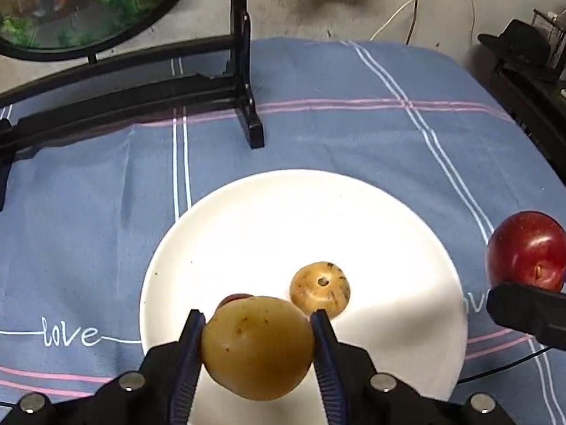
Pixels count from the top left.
**From this photo, how wide is the yellowish fruit near (257, 343)? Tell me briefly.**
Around 3.5 cm, I'd say.

**Estimate the distance that separates the yellowish fruit near (257, 343) and the white round plate near (260, 227). Tell me briefly.**
About 21.2 cm, straight-line.

